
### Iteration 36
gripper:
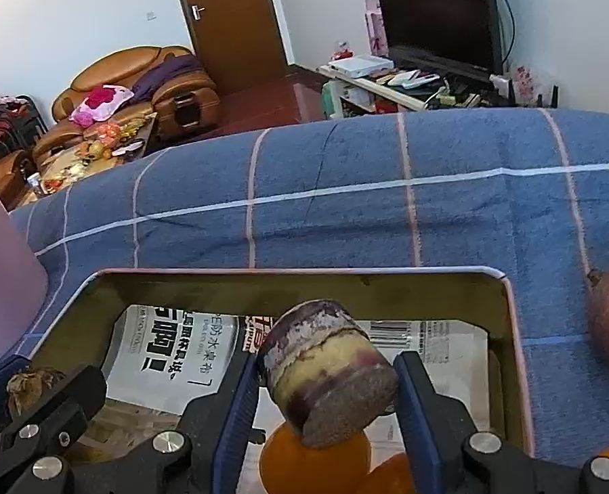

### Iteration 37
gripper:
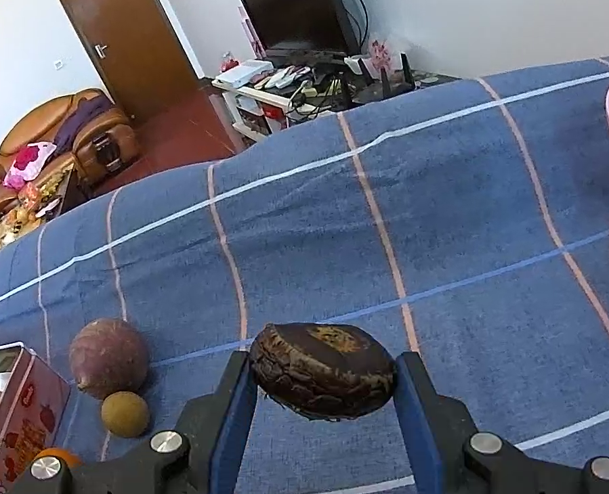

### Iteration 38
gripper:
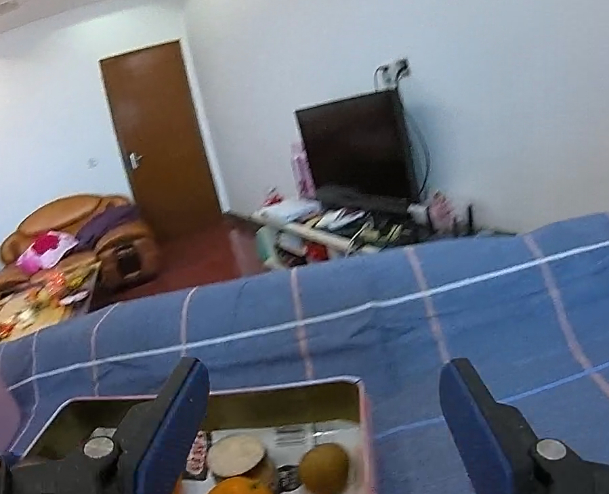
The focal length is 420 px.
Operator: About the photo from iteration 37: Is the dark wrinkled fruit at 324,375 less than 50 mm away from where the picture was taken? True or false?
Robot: False
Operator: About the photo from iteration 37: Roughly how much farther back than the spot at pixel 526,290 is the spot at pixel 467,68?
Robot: About 916 mm
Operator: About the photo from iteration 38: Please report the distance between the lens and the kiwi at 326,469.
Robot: About 184 mm
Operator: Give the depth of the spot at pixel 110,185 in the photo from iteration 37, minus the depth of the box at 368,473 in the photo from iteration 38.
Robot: 2752 mm
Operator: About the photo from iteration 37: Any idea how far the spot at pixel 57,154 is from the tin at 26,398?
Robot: About 3399 mm
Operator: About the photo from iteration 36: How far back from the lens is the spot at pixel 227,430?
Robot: About 80 mm
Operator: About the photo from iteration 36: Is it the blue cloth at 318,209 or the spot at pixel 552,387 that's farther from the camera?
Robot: The blue cloth at 318,209
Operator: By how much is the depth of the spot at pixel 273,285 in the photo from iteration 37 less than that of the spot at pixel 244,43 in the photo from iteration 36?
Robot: 3544 mm
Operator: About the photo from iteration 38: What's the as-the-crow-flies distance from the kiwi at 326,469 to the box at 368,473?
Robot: About 46 mm
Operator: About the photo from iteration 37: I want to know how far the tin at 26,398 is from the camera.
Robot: About 210 mm
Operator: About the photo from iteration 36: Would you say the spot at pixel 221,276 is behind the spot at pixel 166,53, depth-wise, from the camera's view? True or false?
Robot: False
